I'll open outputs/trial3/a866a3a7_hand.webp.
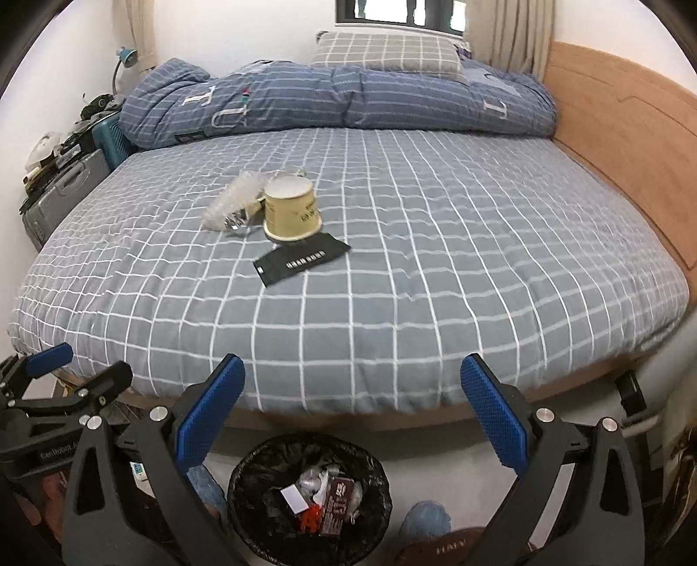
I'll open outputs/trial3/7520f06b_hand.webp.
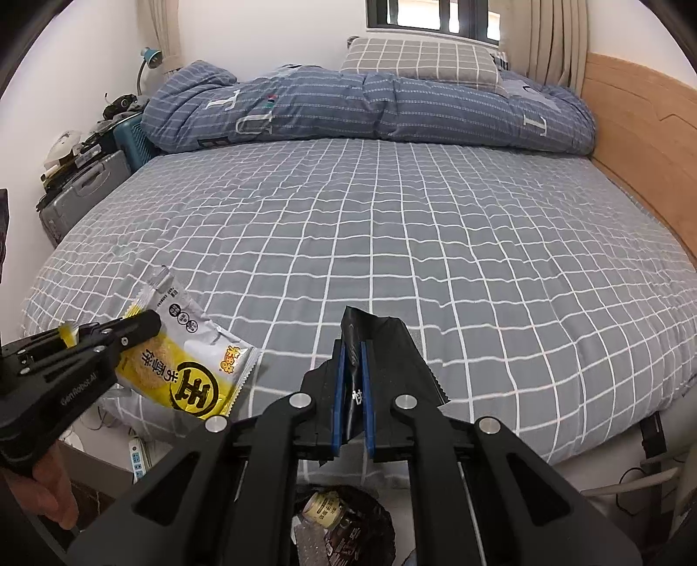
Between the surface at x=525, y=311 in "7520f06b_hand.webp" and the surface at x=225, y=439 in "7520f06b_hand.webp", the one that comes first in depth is the surface at x=225, y=439 in "7520f06b_hand.webp".
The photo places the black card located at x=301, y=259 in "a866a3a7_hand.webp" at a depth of 0.327 m.
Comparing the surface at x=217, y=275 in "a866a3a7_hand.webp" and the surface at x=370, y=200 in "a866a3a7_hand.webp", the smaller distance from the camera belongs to the surface at x=217, y=275 in "a866a3a7_hand.webp".
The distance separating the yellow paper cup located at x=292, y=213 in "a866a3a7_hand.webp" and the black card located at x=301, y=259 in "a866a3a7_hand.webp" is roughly 0.063 m.
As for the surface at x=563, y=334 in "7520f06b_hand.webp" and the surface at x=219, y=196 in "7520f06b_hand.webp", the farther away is the surface at x=219, y=196 in "7520f06b_hand.webp".
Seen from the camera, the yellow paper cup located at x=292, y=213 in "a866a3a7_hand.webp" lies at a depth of 0.335 m.
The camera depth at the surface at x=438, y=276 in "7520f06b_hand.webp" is 0.310 m.
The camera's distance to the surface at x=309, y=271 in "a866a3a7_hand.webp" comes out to 0.315 m.
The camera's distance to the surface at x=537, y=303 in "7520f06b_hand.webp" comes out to 0.276 m.
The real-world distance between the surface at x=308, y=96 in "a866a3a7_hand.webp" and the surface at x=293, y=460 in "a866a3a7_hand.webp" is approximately 1.008 m.
